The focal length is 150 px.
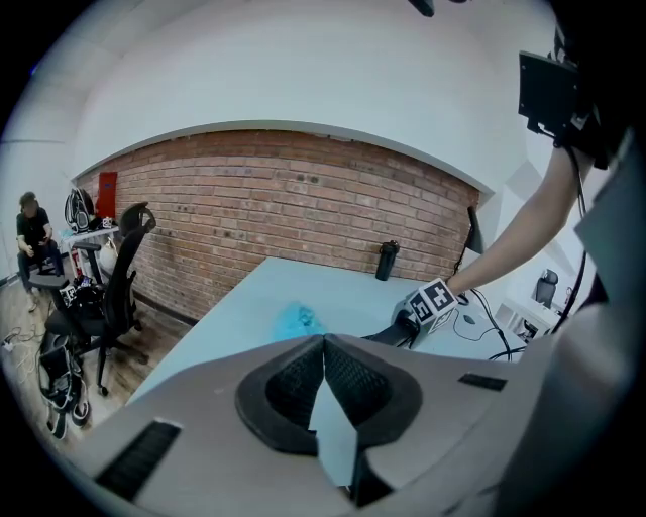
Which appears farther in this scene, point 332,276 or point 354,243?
point 354,243

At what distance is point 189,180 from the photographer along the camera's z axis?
693mm

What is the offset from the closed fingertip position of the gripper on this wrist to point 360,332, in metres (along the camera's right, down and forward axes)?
(0.096, 0.150, 0.271)

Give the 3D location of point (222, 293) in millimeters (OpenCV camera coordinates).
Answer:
(-661, 239, 898)

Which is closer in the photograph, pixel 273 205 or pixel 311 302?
pixel 311 302

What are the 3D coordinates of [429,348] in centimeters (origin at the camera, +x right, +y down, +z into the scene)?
(29.9, 25.6, 33.9)

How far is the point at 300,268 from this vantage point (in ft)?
2.447

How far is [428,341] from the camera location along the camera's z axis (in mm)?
365

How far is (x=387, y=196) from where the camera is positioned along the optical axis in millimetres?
731

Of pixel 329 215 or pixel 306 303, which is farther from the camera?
pixel 329 215

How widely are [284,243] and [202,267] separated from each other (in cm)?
59.2

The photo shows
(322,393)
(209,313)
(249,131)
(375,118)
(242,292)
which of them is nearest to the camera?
(322,393)

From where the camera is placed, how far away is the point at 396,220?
30.19 inches

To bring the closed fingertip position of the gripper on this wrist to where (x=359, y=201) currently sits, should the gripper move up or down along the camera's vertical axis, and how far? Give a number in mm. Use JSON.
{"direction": "up", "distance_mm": 339}

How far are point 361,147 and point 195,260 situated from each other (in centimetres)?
118.7

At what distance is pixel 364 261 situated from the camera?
0.829 m

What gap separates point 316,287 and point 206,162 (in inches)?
36.47

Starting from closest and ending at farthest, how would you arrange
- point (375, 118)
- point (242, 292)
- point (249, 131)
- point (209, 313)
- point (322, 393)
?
point (322, 393) < point (209, 313) < point (242, 292) < point (375, 118) < point (249, 131)

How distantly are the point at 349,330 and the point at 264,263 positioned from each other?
20.23 inches

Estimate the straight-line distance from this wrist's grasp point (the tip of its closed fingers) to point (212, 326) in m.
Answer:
0.341

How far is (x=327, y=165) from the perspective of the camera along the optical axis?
69.1 centimetres

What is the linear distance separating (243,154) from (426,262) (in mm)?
1208

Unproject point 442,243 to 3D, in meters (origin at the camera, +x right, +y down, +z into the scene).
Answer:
(0.740, -0.083, 0.800)

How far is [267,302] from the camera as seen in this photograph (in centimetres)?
43.7

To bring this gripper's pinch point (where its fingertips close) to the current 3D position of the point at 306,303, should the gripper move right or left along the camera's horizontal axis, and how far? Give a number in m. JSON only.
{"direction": "left", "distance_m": 0.059}

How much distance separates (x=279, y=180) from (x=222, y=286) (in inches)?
29.08

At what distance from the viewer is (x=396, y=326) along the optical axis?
0.357 metres
